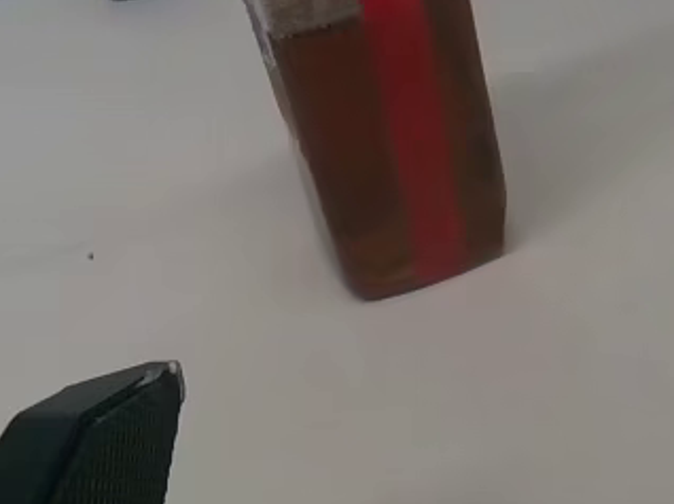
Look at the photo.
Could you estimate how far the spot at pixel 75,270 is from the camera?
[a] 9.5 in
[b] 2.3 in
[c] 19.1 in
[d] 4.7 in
[a] 9.5 in
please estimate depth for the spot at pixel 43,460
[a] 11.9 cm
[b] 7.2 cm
[b] 7.2 cm
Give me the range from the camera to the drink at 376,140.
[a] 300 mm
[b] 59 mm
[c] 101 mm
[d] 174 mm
[d] 174 mm
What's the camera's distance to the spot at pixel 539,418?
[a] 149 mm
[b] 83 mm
[a] 149 mm
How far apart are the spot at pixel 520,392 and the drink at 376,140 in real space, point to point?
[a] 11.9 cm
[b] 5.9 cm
[b] 5.9 cm
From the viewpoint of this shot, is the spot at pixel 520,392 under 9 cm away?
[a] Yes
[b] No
[b] No
